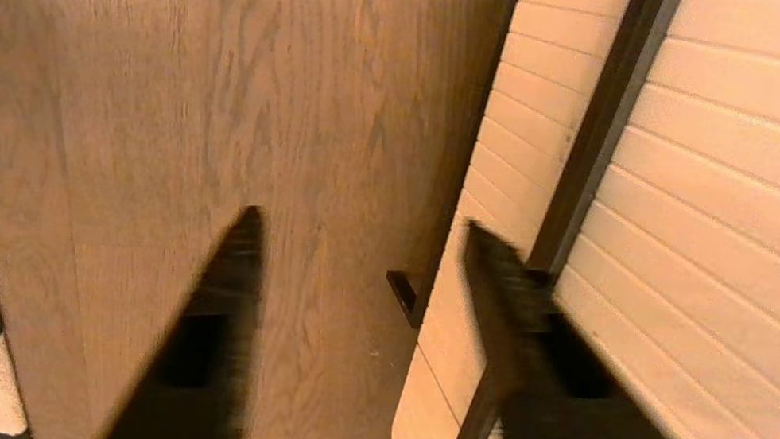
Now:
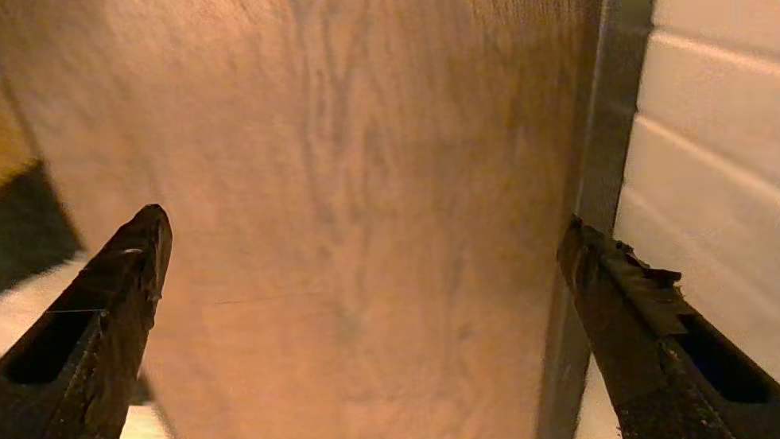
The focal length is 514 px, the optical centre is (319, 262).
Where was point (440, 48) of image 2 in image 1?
[329, 60]
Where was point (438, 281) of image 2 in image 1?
[297, 254]
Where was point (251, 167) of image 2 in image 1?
[154, 121]
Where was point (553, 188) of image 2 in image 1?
[396, 191]
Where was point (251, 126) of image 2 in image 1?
[162, 85]
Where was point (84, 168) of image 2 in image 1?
out of view
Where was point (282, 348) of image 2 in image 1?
[148, 297]
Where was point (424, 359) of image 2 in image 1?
[275, 323]
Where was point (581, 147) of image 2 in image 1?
[420, 163]
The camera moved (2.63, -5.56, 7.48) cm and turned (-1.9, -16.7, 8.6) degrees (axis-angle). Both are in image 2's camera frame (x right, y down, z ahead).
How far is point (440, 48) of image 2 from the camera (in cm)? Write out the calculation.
Same point in image 1: (329, 60)
Lens distortion: small
Without the rotation = (329, 60) rotated by (1.9, 16.7, -8.6) degrees = (450, 20)
Disparity in y = 20 - 48 = -28 px
Pixels from centre = 20 - 262 = -242 px
Depth = (focal length * move down - pixels from centre * move ahead) / disparity = (514 * (-5.56) - (-242) * 7.48) / (-28) = (-2857.84 - (-1810.16)) / (-28) = -1047.68 / (-28) = 37.4 cm
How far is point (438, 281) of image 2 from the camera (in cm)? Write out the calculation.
Same point in image 1: (297, 254)
Lens distortion: small
Without the rotation = (297, 254) rotated by (1.9, 16.7, -8.6) degrees = (447, 228)
Disparity in y = 228 - 281 = -53 px
Pixels from centre = 228 - 262 = -34 px
Depth = (focal length * move down - pixels from centre * move ahead) / disparity = (514 * (-5.56) - (-34) * 7.48) / (-53) = (-2857.84 - (-254.32)) / (-53) = -2603.52 / (-53) = 49.1 cm
